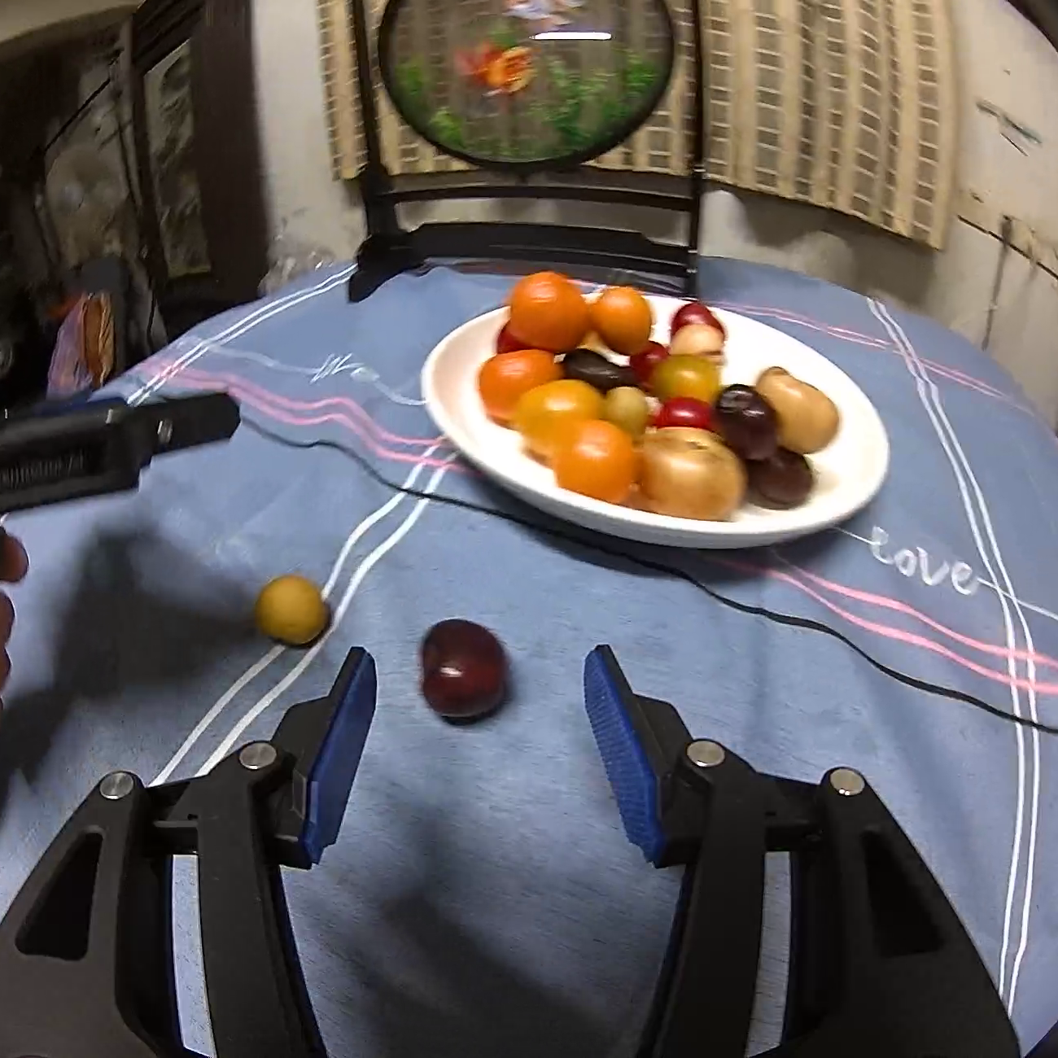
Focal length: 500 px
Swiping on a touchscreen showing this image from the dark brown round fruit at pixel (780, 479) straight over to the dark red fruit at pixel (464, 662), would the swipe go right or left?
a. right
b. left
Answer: b
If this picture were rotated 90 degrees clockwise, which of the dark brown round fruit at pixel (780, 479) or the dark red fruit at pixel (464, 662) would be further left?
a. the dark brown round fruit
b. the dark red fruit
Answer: b
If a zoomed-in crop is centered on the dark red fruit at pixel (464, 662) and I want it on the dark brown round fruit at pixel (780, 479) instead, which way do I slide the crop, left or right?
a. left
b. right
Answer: b
